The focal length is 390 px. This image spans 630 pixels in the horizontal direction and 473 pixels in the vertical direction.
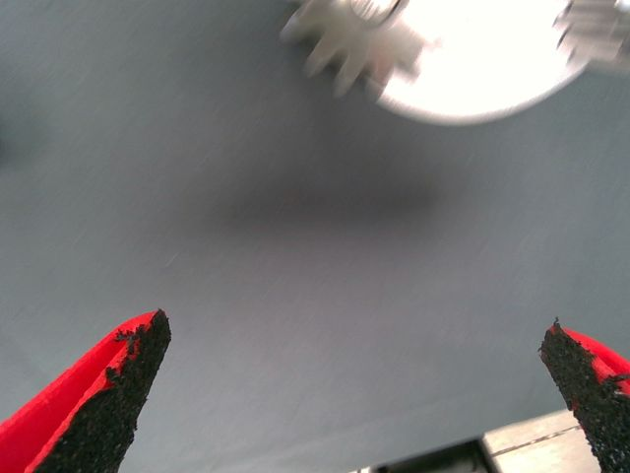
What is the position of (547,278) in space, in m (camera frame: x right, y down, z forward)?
(0.133, 0.022, 0.224)

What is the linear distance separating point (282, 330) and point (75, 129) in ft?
0.428

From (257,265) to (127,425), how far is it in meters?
0.107

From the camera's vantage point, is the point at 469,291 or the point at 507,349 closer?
the point at 469,291

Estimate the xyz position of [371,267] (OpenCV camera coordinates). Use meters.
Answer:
(0.025, 0.013, 0.195)

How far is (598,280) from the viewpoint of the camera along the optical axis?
0.231 m

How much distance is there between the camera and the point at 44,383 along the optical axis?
192 millimetres

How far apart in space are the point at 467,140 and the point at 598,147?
7.0 centimetres

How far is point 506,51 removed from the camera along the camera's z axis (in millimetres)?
138

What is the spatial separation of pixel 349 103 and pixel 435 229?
3.04 inches

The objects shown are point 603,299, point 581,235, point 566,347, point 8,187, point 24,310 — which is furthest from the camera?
point 603,299

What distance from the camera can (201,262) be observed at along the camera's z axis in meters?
0.173

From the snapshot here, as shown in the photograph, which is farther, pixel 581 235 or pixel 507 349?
pixel 507 349

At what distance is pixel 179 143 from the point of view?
5.64 inches

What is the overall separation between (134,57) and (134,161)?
0.119 ft

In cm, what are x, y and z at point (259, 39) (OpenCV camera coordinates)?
(-2.1, -6.9, 13.0)

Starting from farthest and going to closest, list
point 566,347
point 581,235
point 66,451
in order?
point 581,235 → point 566,347 → point 66,451

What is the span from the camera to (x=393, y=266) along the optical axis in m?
0.197

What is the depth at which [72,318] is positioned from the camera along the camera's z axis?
0.175 m

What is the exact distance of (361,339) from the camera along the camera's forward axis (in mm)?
222

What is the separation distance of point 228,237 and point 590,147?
173 mm

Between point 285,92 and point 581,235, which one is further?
point 581,235

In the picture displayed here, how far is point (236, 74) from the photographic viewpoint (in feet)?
0.441
